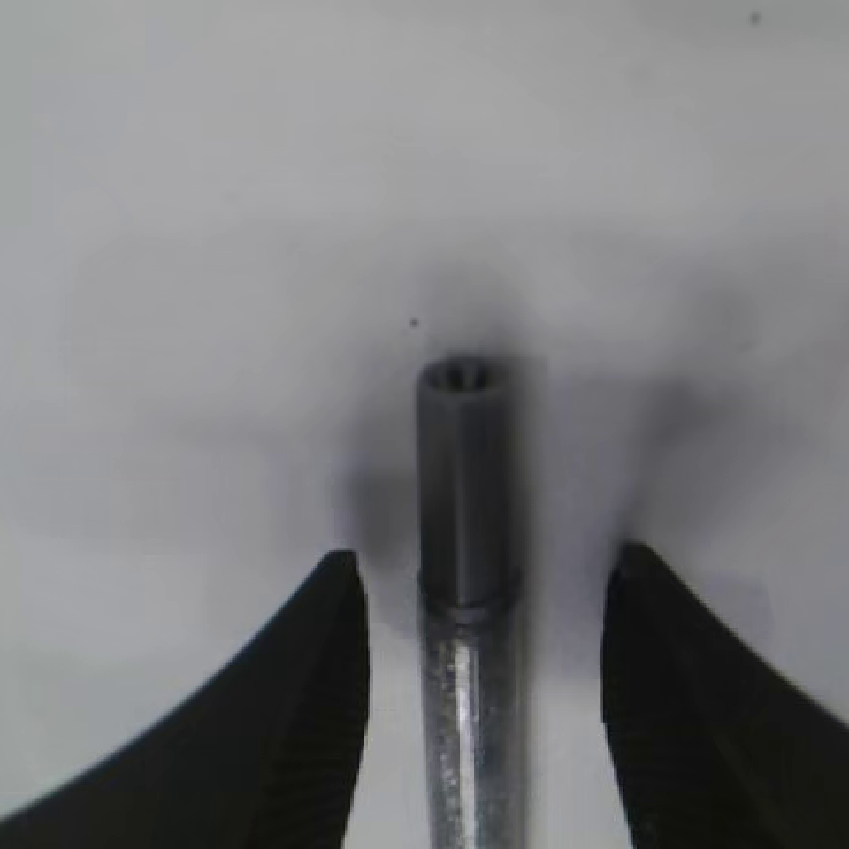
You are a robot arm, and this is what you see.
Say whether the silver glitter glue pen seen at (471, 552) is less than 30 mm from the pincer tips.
yes
